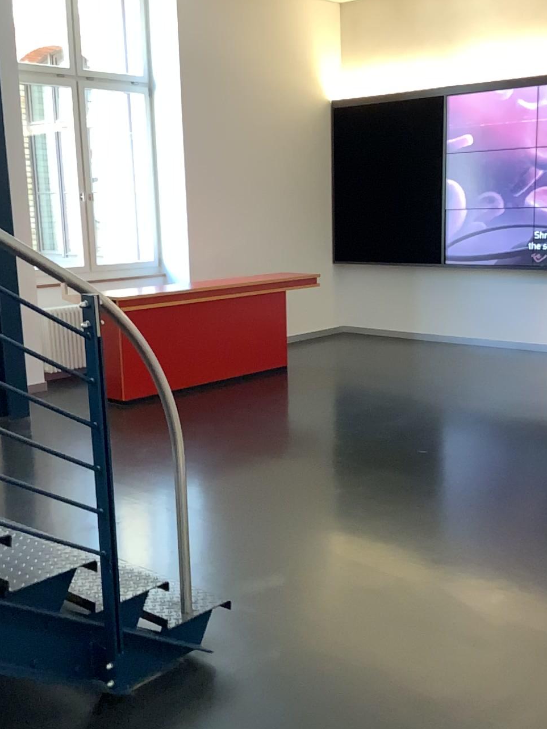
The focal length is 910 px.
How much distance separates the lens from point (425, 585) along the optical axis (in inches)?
149

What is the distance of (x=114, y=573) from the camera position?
2.93 metres

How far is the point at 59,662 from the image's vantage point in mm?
2763

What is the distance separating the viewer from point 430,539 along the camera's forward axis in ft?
14.1

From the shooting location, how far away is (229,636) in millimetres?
3404

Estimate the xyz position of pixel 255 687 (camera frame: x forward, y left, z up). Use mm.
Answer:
(3045, 61, -1090)

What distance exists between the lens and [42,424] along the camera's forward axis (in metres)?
2.57

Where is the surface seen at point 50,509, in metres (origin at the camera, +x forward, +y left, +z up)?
(2.66, 0.65, -0.42)

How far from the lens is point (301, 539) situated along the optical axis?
171 inches

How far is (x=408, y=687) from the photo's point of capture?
302cm

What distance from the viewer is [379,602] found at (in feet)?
12.0
